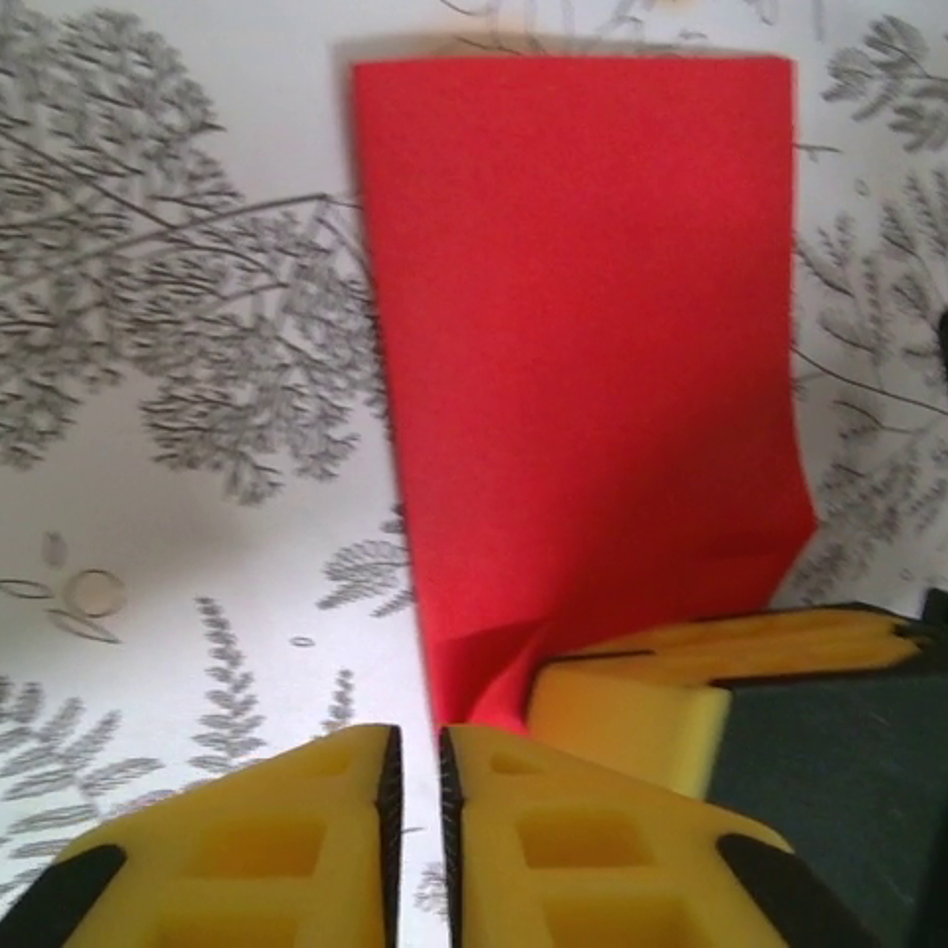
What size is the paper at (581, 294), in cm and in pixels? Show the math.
Real size ≈ 10.7 cm
Opposite edges: (570, 56), (598, 640)
Size in pixels = √((598 − 570)² + (640 − 56)²) = 585 px
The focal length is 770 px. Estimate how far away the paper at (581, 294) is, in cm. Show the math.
Depth = focal length × real size ÷ size in pixels = 770 × 10.7 ÷ 585 = 14.1 cm
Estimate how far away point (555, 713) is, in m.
0.139
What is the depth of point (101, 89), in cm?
10.0
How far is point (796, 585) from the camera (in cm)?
17.9
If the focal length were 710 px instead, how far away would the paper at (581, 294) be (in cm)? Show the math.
Depth = focal length × real size ÷ size in pixels = 710 × 10.7 ÷ 585 = 13.0 cm
